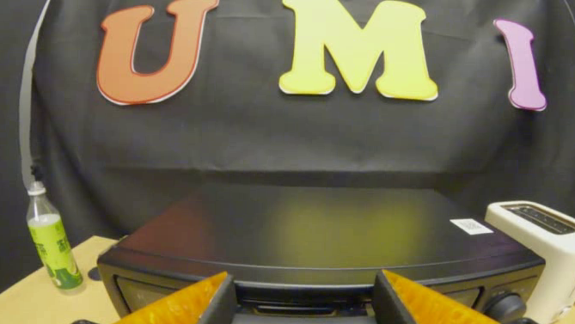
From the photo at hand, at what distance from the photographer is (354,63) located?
538mm

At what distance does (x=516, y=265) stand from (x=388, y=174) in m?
0.409

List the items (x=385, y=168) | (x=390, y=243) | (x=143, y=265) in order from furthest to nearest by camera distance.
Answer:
(x=385, y=168), (x=390, y=243), (x=143, y=265)

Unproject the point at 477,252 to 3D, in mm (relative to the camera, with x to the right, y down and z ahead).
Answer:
(133, 71, 156)

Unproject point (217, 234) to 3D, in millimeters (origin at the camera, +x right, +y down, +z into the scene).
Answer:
(-53, 60, 198)

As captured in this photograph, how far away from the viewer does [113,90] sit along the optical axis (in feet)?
1.763

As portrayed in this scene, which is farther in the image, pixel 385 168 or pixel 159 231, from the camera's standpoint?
pixel 385 168

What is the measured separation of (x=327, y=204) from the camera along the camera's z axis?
27.3 cm

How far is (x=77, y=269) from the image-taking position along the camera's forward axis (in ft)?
1.089

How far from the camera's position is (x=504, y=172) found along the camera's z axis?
541 millimetres

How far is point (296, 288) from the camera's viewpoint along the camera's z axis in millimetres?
134

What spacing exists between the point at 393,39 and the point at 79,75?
2.478 feet

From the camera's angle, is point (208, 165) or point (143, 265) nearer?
point (143, 265)

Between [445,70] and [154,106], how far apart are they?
0.642 meters

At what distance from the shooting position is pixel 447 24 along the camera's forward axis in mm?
534

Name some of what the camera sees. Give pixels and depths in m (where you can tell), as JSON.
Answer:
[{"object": "bottle", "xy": [52, 245]}, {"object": "oven", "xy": [319, 245], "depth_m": 0.184}, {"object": "toaster", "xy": [553, 248]}]

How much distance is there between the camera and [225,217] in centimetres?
23.4

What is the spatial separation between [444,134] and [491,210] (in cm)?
24.6
